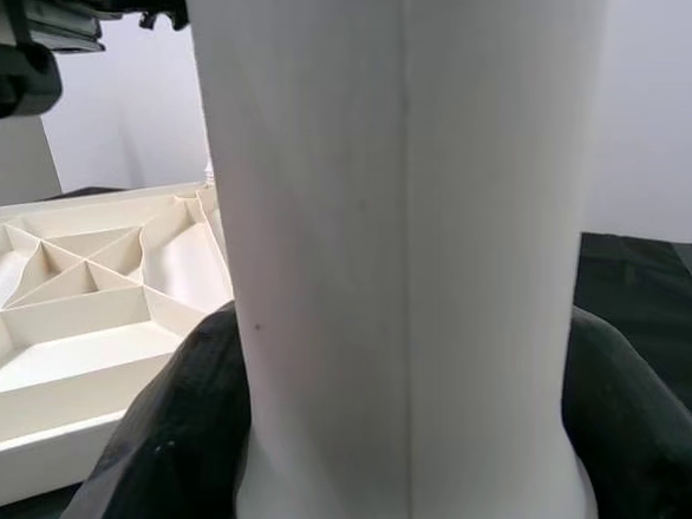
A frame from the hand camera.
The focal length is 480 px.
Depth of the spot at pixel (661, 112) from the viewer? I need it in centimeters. It's 48.3cm away.
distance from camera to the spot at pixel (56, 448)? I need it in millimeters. Maybe 231mm.
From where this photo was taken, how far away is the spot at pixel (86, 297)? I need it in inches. Maybe 14.9in.
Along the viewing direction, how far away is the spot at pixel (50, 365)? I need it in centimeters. Its depth is about 31.8cm.
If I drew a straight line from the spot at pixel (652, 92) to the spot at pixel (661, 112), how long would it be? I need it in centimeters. 2.3cm
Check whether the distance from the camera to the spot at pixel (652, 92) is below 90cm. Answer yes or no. yes
